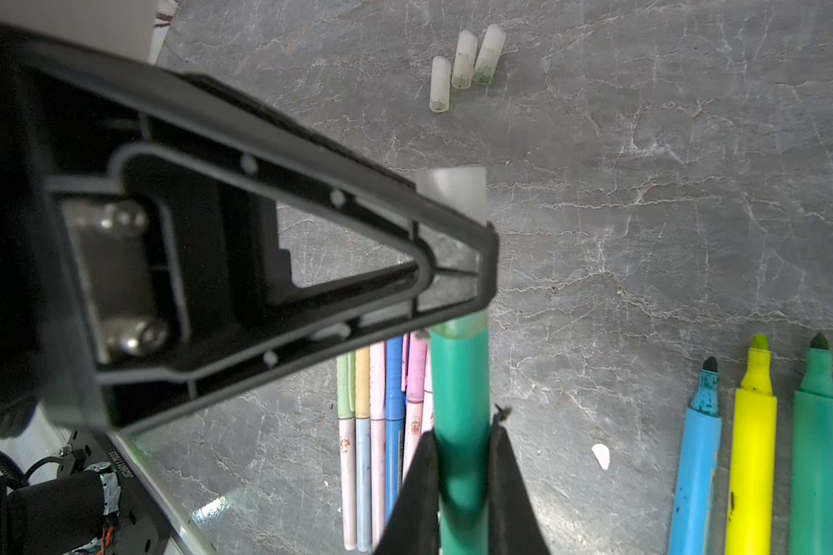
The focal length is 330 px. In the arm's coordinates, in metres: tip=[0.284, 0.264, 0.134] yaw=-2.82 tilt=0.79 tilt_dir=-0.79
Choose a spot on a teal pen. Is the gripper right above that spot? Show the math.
Teal pen: pixel (460, 376)
Spot straight below the gripper: (457, 451)
Error right in the picture ≈ 0.009 m
Error up in the picture ≈ 0.021 m
Picture right, in the arm's axes = (cos(yaw), sin(yaw)) = (cos(-2.82), sin(-2.82)) = (-0.949, -0.316)
Picture up, in the arm's axes = (-sin(yaw), cos(yaw)) = (0.316, -0.949)
Move = error right × picture right + error up × picture up = 0.009 × (-0.949, -0.316) + 0.021 × (0.316, -0.949) = (-0.002, -0.023) m
Goal = tip + move = (0.284, 0.264) + (-0.002, -0.023) = (0.282, 0.241) m
Distance to move = √((-0.002)² + (-0.023)²) = 0.023 m
Lined up (within 0.02 m)? 0.023 ≥ 0.02, so no
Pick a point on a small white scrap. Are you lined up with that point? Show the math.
Small white scrap: pixel (601, 456)
Spot straight below the gripper: (457, 451)
Error right in the picture ≈ 0.031 m
Error up in the picture ≈ -0.029 m
Picture right, in the arm's axes = (cos(yaw), sin(yaw)) = (cos(-2.82), sin(-2.82)) = (-0.949, -0.316)
Picture up, in the arm's axes = (-sin(yaw), cos(yaw)) = (0.316, -0.949)
Move = error right × picture right + error up × picture up = 0.031 × (-0.949, -0.316) + (-0.029) × (0.316, -0.949) = (-0.039, 0.018) m
Goal = tip + move = (0.284, 0.264) + (-0.039, 0.018) = (0.245, 0.282) m
Distance to move = √((-0.039)² + 0.018²) = 0.043 m
Lined up (within 0.02 m)? 0.043 ≥ 0.02, so no
